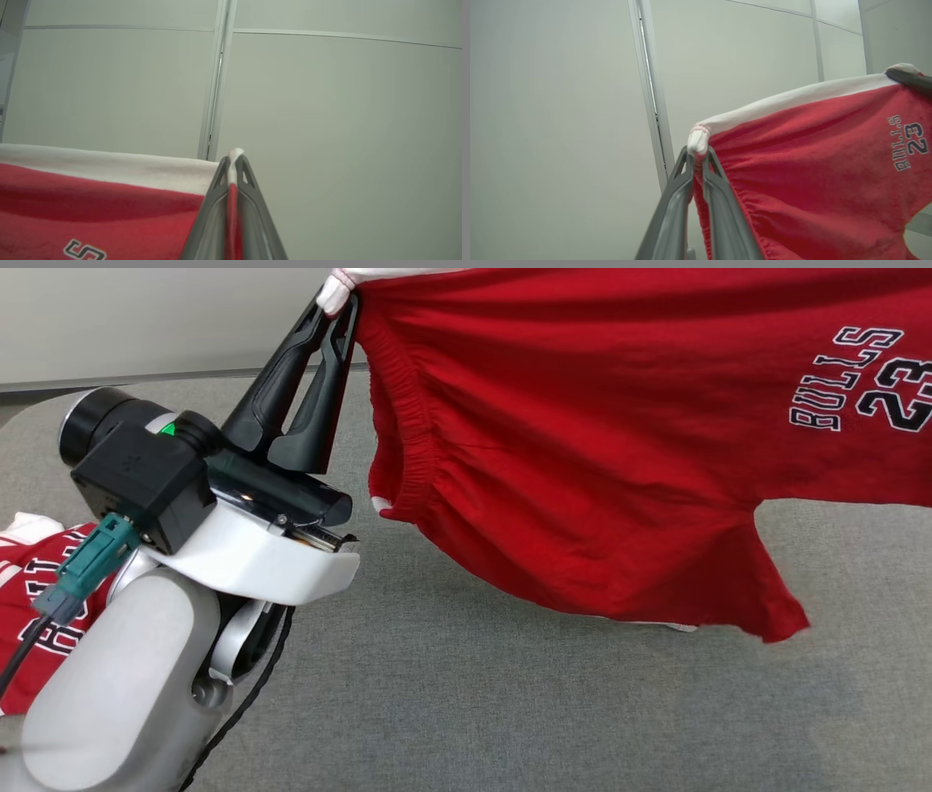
1. Compute the depth of the pale panelled wall at column 560, row 108 in camera coordinates.
(a) 71.2 cm
(b) 50.0 cm
(b)
2. Which has the lower depth value, point column 623, row 175 or point column 717, row 58?
(a) point column 623, row 175
(b) point column 717, row 58
(a)
3. Camera distance of point column 620, row 93?
(a) 33.3 cm
(b) 57.7 cm
(b)
4. Depth reading at point column 528, row 161?
(a) 67.6 cm
(b) 46.7 cm
(c) 142.0 cm
(d) 98.0 cm
(b)
5. What's the length of the vector from point column 623, row 175 to the pale panelled wall at column 560, row 108?
(a) 13.1 cm
(b) 19.0 cm
(c) 27.4 cm
(d) 9.1 cm
(c)
6. Which is farther out, point column 590, row 215 or point column 511, row 125?
(a) point column 590, row 215
(b) point column 511, row 125
(a)
